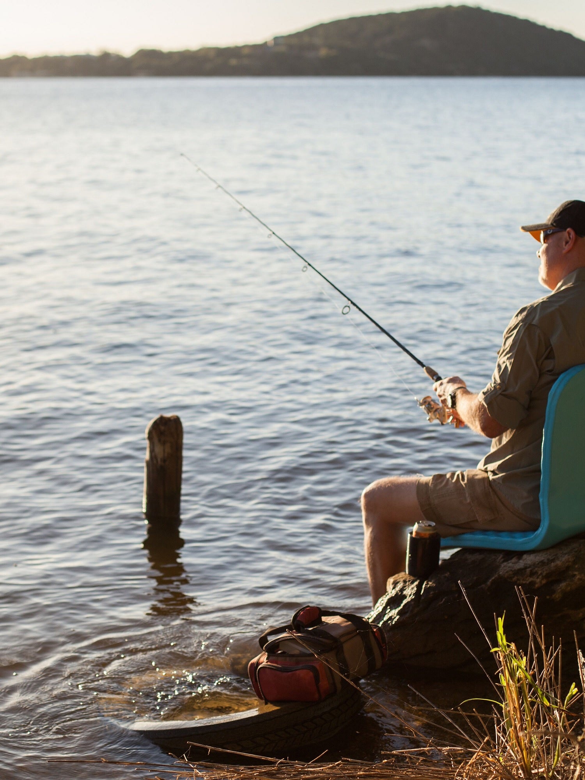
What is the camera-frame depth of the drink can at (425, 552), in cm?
388.7
